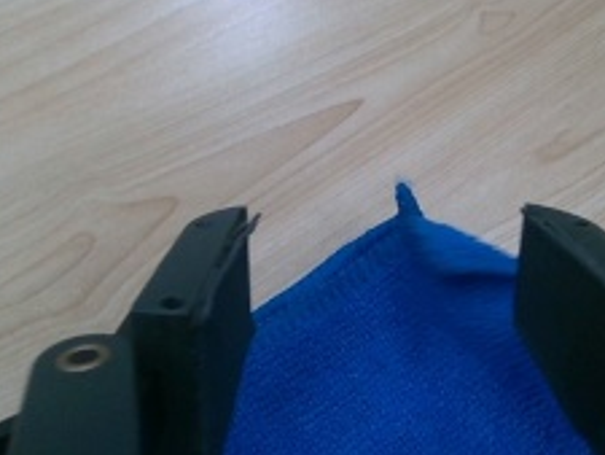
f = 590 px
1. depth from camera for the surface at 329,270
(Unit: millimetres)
157 millimetres
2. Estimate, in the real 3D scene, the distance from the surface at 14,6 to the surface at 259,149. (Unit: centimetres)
10.9 centimetres
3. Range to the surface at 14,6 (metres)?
0.213 metres
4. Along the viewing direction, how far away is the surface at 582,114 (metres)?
0.205 metres
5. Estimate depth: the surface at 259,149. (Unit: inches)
7.4 inches
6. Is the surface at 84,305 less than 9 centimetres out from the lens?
No
